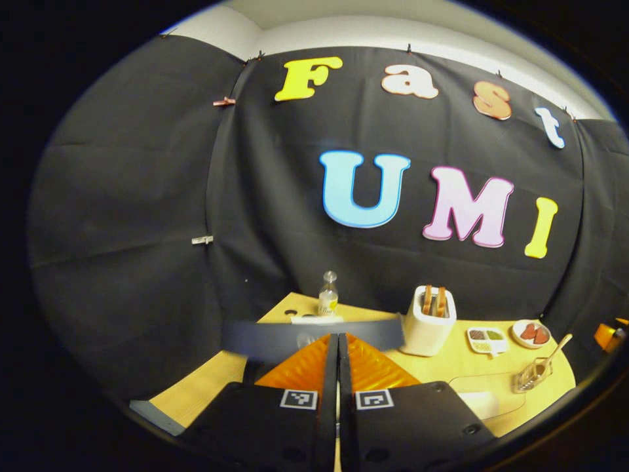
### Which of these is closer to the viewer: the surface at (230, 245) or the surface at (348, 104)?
The surface at (348, 104)

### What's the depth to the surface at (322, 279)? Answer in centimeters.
76.7 cm

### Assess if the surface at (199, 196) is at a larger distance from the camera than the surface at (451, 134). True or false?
True

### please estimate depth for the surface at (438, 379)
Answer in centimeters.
33.5 cm

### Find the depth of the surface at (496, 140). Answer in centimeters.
48.6 cm

